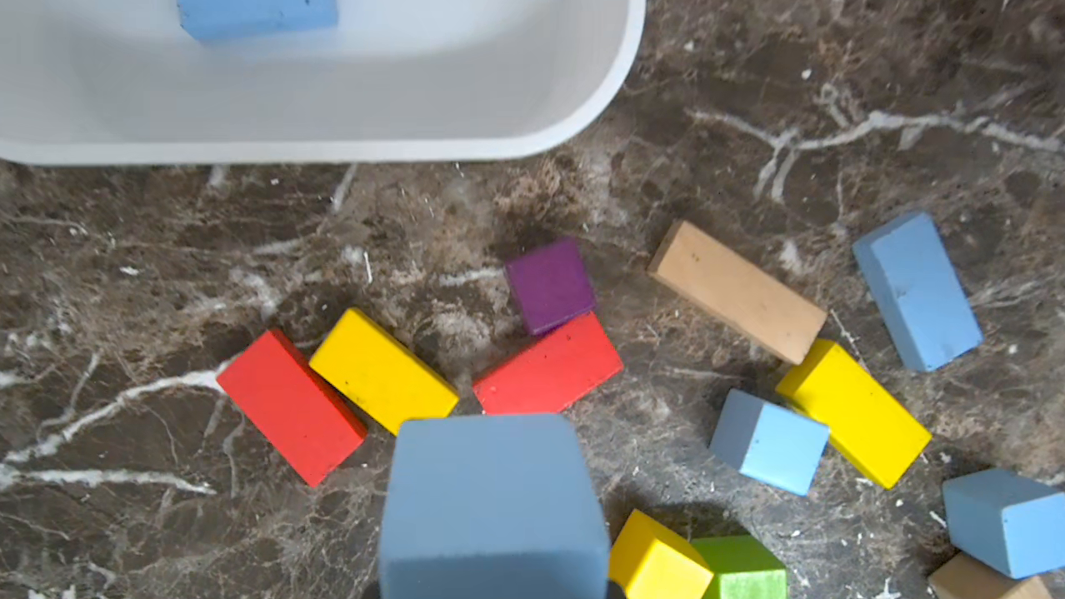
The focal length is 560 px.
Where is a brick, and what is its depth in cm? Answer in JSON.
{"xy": [917, 292], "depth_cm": 24.3}
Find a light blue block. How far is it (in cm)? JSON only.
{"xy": [488, 533], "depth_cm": 7.4}
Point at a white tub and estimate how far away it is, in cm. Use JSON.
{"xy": [251, 148], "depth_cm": 17.9}
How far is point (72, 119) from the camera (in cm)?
23.0
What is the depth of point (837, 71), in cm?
25.3
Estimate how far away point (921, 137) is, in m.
0.256
